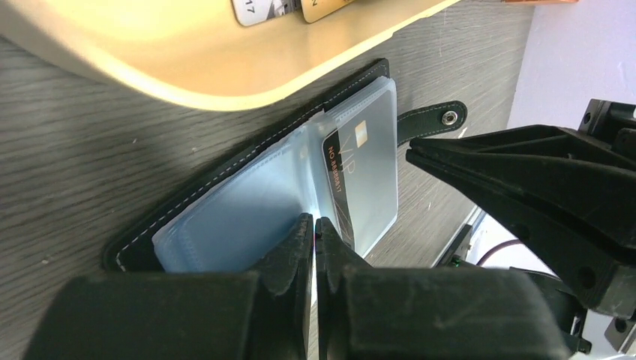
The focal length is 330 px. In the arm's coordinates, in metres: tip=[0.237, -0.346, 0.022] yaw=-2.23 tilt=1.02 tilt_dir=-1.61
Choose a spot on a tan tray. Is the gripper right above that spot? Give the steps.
Tan tray: at (173, 48)
Where the gripper would land: (300, 216)
Gap right in the image ~ -0.059 m
Gap up in the image ~ 0.072 m
Image right, in the arm's axes = (cos(yaw), sin(yaw)) = (cos(-2.23), sin(-2.23)) = (-0.612, -0.790)
Image up, in the arm's axes = (-sin(yaw), cos(yaw)) = (0.790, -0.612)
Move = gap right * image right + gap up * image up = -0.059 * (-0.612, -0.790) + 0.072 * (0.790, -0.612) = (0.093, 0.003) m
New position = tip + move = (0.237, -0.346) + (0.093, 0.003) = (0.330, -0.343) m
Distance to move = sqrt(0.093**2 + 0.003**2) = 0.093 m
Lined up (within 0.02 m)? 0.093 >= 0.02, so no
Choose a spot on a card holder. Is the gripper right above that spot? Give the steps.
Card holder: at (129, 255)
Where the gripper would land: (300, 216)
Gap right in the image ~ -0.077 m
Gap up in the image ~ 0.020 m (measured parallel to the ground, though from here the point appears below the landing spot)
Image right, in the arm's axes = (cos(yaw), sin(yaw)) = (cos(-2.23), sin(-2.23)) = (-0.612, -0.790)
Image up, in the arm's axes = (-sin(yaw), cos(yaw)) = (0.790, -0.612)
Move = gap right * image right + gap up * image up = -0.077 * (-0.612, -0.790) + 0.020 * (0.790, -0.612) = (0.063, 0.049) m
New position = tip + move = (0.237, -0.346) + (0.063, 0.049) = (0.300, -0.297) m
Distance to move = sqrt(0.063**2 + 0.049**2) = 0.080 m
Lined up (within 0.02 m)? 0.080 >= 0.02, so no
